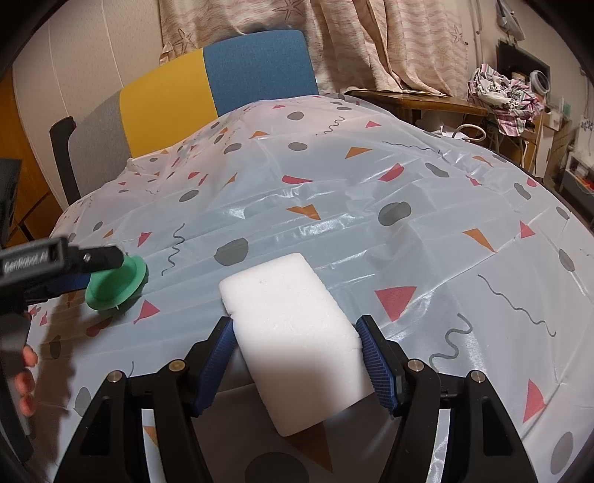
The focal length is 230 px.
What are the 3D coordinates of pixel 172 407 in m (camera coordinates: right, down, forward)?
(-0.038, 0.045, 0.052)

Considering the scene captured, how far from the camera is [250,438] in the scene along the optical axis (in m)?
0.09

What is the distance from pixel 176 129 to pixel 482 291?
905 millimetres

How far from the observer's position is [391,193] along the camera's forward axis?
193mm

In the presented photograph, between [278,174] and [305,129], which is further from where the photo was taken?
[305,129]

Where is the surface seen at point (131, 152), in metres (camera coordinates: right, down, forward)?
(-0.630, -0.410, 0.639)

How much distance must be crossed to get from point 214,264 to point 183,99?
0.77 metres

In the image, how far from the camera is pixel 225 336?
0.10 m

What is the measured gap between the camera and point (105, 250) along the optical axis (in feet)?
0.41

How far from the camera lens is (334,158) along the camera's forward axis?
26.2 centimetres

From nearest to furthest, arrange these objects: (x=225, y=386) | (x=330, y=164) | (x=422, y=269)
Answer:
(x=225, y=386)
(x=422, y=269)
(x=330, y=164)

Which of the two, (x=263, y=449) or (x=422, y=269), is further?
(x=422, y=269)

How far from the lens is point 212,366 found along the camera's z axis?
0.08 metres

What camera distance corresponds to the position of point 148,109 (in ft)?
1.88

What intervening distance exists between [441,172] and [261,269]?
22.7cm

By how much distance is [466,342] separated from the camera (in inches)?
3.74

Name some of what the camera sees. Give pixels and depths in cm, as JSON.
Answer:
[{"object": "white block", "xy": [293, 334], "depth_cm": 10.9}]

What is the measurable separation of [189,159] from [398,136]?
0.45 metres
